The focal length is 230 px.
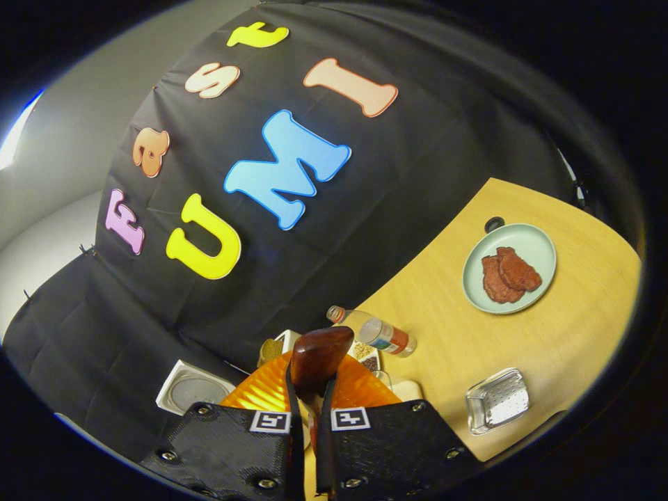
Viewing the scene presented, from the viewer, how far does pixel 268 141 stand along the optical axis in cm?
60.3

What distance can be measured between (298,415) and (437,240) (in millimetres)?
620

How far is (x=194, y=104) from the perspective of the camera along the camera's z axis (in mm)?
544

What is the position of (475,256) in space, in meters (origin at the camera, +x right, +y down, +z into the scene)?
(0.298, 0.012, 0.403)

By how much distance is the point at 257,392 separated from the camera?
84 millimetres

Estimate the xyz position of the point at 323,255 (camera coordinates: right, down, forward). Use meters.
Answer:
(-0.032, 0.017, 0.730)

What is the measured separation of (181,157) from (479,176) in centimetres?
103.9

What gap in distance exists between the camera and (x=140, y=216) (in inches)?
28.33

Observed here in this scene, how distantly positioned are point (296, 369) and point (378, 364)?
0.441 meters

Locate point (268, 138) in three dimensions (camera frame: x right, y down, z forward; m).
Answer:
(-0.192, -0.400, 0.597)

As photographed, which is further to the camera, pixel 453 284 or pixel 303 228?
pixel 303 228

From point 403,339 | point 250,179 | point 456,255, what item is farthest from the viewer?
point 250,179

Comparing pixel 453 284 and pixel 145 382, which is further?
pixel 145 382

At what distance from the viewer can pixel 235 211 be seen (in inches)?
27.50

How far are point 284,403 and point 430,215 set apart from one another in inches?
26.74

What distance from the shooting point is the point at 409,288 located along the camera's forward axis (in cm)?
57.2

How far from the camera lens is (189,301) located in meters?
0.828

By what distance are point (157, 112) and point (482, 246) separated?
4.098 feet

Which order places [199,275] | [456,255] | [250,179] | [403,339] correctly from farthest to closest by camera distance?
[199,275], [250,179], [456,255], [403,339]

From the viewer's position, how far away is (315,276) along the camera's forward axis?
2.501ft

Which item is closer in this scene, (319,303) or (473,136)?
(473,136)

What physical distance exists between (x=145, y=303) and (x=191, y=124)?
3.122ft

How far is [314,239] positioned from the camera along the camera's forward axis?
713mm
